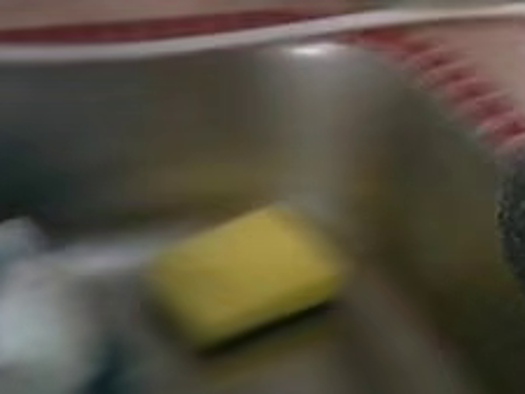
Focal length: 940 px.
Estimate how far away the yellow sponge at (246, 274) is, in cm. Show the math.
Real size ≈ 10.5 cm
Edges: (164, 306), (327, 243)
Size in the image = sqrt((327 - 164)^2 + (306 - 243)^2) = 175 px
Depth = focal length * real size / size in the image = 940 * 10.5 / 175 = 56.4 cm
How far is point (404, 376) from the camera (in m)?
0.489
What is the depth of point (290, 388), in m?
0.501
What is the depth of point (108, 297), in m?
0.554
